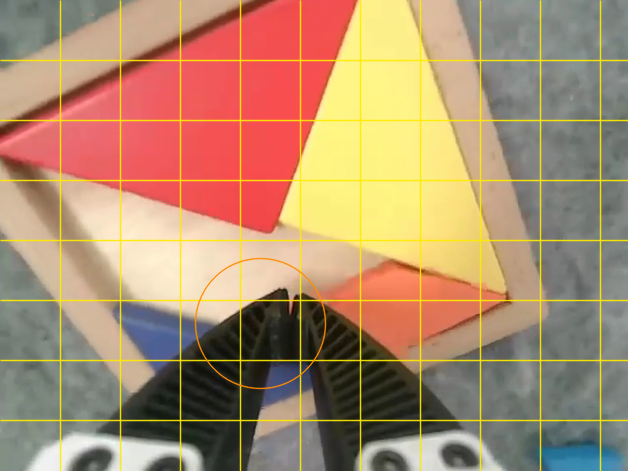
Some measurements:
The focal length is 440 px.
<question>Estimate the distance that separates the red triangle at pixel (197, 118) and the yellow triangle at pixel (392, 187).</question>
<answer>5.3 cm</answer>
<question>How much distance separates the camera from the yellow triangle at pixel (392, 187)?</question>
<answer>11.8 cm</answer>
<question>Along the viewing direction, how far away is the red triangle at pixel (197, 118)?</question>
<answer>10.9 cm</answer>
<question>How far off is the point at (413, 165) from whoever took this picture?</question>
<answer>11.7 cm</answer>
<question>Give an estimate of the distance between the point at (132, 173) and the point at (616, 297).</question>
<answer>15.2 cm</answer>
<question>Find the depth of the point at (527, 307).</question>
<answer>13.7 cm</answer>
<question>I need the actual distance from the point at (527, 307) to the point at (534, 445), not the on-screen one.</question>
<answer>6.4 cm</answer>
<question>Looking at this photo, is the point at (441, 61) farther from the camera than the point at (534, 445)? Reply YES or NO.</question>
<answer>NO</answer>
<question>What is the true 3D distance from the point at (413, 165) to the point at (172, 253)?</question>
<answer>7.2 cm</answer>
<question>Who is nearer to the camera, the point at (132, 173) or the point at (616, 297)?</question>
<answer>the point at (132, 173)</answer>
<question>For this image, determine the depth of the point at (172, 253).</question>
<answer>13.0 cm</answer>
